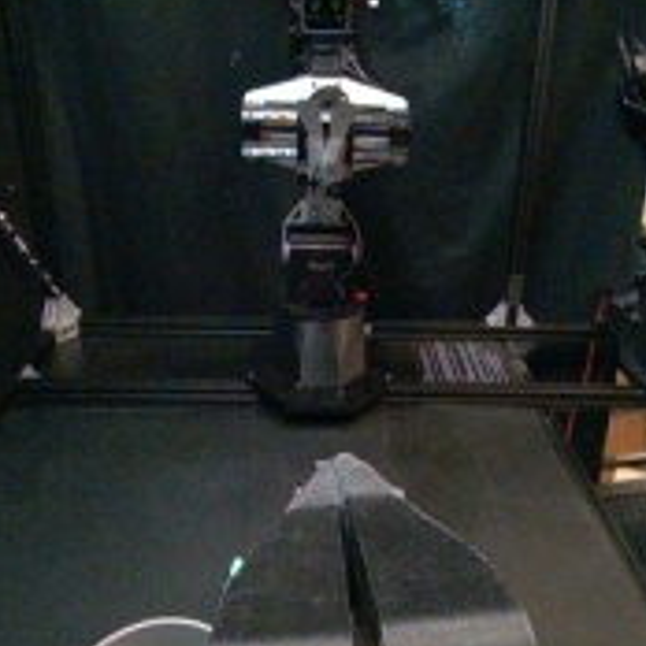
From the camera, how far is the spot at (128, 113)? Along the camera's viewing axis, the spot at (128, 113) is 96.8 centimeters out.
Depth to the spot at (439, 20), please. The camera sees the spot at (439, 20) at a depth of 92.6 centimeters.
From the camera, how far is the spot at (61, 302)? The camera is separated from the spot at (61, 302) by 100.4 centimeters.
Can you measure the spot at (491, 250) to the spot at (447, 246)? The segment joining the spot at (491, 250) and the spot at (447, 246) has a length of 7.8 centimeters.
